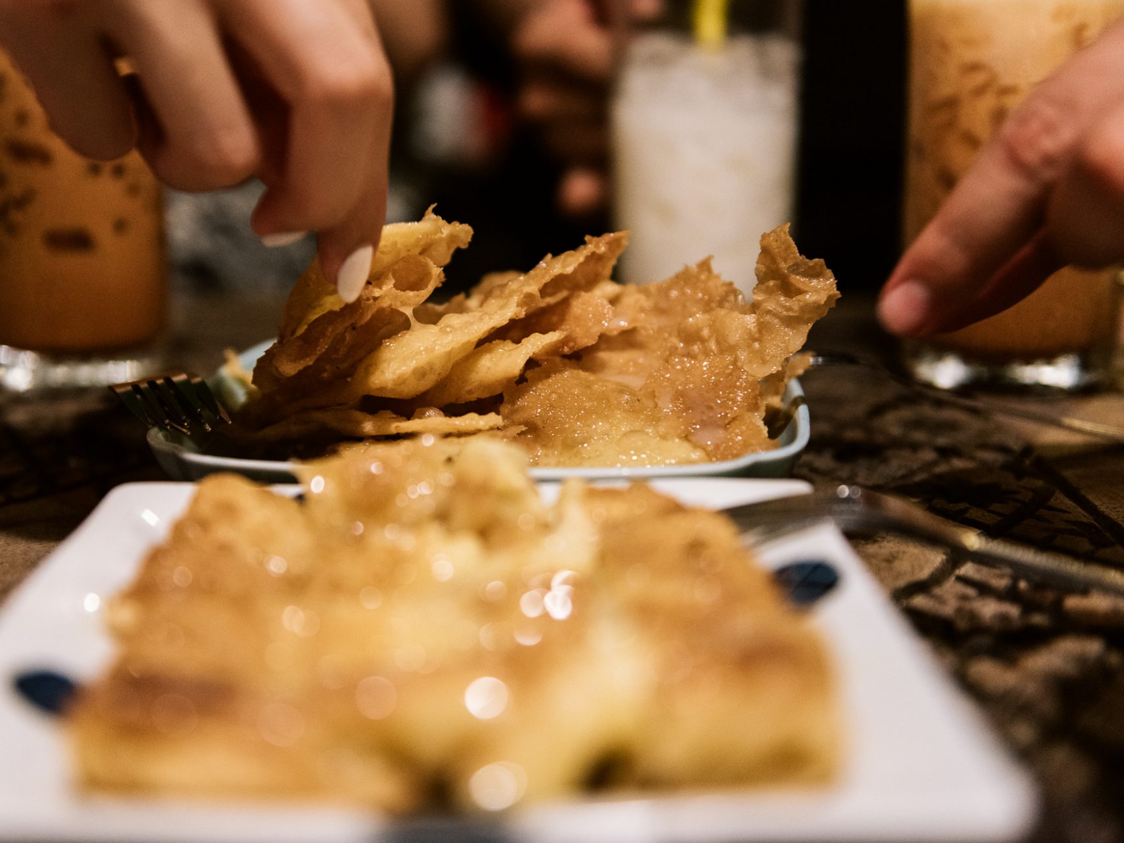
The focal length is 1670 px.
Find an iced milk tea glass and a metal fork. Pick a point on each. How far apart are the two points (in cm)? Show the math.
Iced milk tea glass: pixel (48, 235), depth ≈ 60.2 cm
Metal fork: pixel (173, 403), depth ≈ 46.9 cm
Gap in the image plane ≈ 9.1 cm
Depth gap = 60.2 − 46.9 = 13.3 cm
Straight-line distance = √(gap in the image plane² + depth gap²) = √(9.1² + 13.3²) = 16.1 cm
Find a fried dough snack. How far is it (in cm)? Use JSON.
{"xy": [451, 647], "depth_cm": 31.7}
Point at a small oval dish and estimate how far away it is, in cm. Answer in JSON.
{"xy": [203, 463], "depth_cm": 41.8}
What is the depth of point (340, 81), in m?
0.38
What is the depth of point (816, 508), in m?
0.37
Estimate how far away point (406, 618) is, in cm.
31.8
